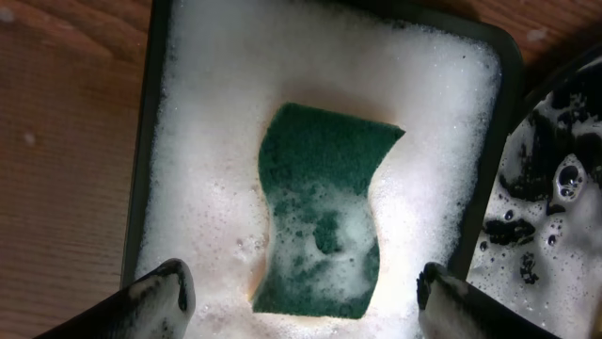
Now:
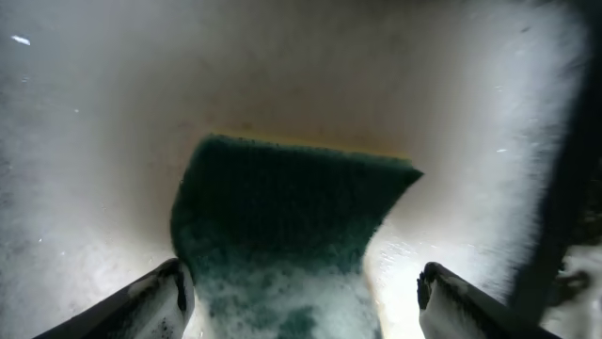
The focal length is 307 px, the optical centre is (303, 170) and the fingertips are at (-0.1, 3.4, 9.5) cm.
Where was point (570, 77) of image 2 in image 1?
[492, 85]
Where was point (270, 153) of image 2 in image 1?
[321, 113]
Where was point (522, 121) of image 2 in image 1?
[466, 110]
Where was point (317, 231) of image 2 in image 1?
[344, 161]
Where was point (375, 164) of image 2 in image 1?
[378, 124]
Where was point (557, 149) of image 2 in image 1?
[485, 127]
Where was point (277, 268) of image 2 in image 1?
[320, 182]
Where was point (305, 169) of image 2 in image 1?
[338, 124]
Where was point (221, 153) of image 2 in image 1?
[294, 112]
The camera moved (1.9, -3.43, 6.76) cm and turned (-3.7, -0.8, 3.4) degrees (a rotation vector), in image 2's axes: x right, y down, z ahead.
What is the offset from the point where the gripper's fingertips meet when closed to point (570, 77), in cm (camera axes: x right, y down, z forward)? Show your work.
In image 1: (492, 85)
Lens distortion: small
Without the rotation = (492, 85) rotated by (3.7, 0.8, -3.4) degrees = (496, 51)
Shift in x = 496 - 570 = -74 px
Pixels from centre = 496 - 303 = 193 px
Depth = (focal length * move right - pixels from centre * move ahead) / shift = (307 * 1.9 - 193 * 6.76) / (-74) = (583.3 - 1304.68) / (-74) = -721.38 / (-74) = 9.7 cm
Right of the camera = (x - centre x) * depth / focal length = (570 - 303) * 9.7 / 307 = 8.4 cm
Down from the camera = (y - centre y) * depth / focal length = (77 - 170) * 9.7 / 307 = -2.9 cm
From the fingertips = (right, down, depth) - fingertips = (8.4, -2.9, 9.7) - (-0.1, 3.4, 9.5) = (8.5, -6.3, 0.2) cm
Would closing now pinch that exact spot? no
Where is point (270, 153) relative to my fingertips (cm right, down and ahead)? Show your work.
In image 1: (321, 113)
Lens distortion: small
Without the rotation = (321, 113) rotated by (3.7, 0.8, -3.4) degrees = (322, 91)
Shift in y = 91 - 153 = -62 px
Pixels from centre = 91 - 170 = -79 px
Depth = (focal length * move down - pixels from centre * move ahead) / shift = (307 * (-3.43) - (-79) * 6.76) / (-62) = (-1053.01 - (-534.04)) / (-62) = -518.97 / (-62) = 8.4 cm
Right of the camera = (x - centre x) * depth / focal length = (270 - 303) * 8.4 / 307 = -0.9 cm
Down from the camera = (y - centre y) * depth / focal length = (153 - 170) * 8.4 / 307 = -0.5 cm
From the fingertips = (right, down, depth) - fingertips = (-0.9, -0.5, 8.4) - (-0.1, 3.4, 9.5) = (-0.8, -3.9, -1.1) cm
Would closing now pinch that exact spot? no
